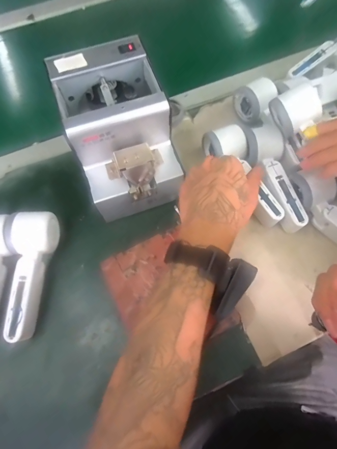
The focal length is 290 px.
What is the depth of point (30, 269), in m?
0.359
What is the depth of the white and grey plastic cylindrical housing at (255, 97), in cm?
48.2
